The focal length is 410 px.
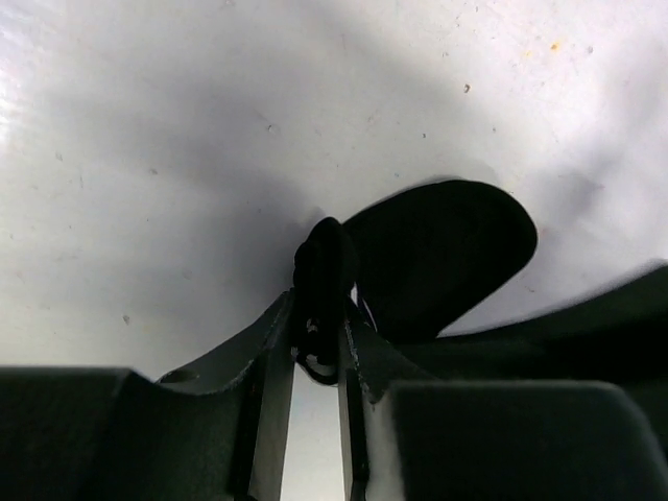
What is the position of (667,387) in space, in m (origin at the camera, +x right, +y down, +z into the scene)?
(0.115, 0.046, 0.139)

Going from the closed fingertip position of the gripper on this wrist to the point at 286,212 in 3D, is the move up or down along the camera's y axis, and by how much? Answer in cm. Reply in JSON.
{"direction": "up", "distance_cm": 3.2}

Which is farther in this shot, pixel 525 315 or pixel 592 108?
pixel 525 315

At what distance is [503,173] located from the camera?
0.180m

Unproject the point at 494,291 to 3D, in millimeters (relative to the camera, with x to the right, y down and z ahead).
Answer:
(82, 20, 206)

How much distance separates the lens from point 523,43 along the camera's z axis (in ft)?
0.491

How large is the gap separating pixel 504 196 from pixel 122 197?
0.153 meters

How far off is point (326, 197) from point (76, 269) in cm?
8.1

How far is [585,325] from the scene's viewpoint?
166 millimetres

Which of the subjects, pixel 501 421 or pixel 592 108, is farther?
pixel 592 108

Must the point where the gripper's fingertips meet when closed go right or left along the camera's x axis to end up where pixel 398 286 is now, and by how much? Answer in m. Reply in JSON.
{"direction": "right", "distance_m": 0.035}

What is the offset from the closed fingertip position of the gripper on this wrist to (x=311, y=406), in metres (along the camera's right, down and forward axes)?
(-0.004, 0.058, 0.051)

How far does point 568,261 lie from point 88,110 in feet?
0.822

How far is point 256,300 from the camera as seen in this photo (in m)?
0.153

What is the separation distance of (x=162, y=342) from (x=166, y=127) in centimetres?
7.6

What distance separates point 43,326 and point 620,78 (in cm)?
24.8

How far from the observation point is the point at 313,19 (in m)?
0.114

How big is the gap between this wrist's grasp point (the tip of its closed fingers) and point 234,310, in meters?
0.031

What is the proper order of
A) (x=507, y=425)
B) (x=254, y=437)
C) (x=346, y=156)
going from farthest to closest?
(x=346, y=156), (x=254, y=437), (x=507, y=425)

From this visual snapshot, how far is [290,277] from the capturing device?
0.155m

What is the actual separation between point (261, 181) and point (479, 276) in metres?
0.119

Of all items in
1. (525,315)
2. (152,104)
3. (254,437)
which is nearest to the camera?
(254,437)

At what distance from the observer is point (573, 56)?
0.164 m

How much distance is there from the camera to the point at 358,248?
16.2 cm

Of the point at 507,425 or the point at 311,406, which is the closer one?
the point at 507,425

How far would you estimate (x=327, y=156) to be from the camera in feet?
0.449

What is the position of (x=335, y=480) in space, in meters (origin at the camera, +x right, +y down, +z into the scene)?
(0.002, 0.139, 0.247)
